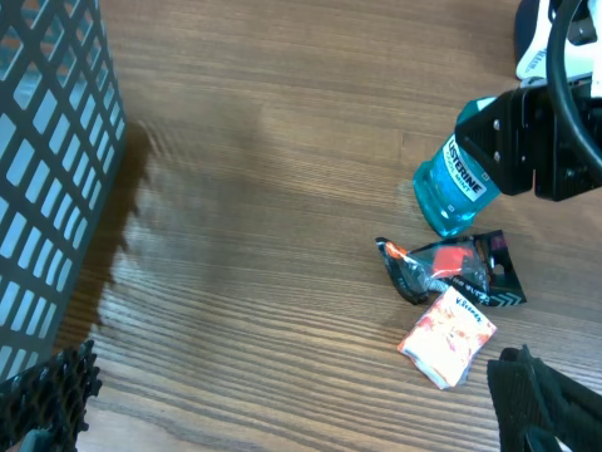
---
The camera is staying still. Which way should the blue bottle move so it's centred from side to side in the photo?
left
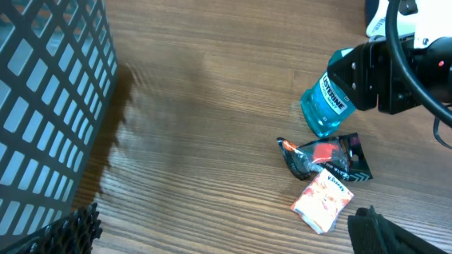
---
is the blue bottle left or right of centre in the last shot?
right
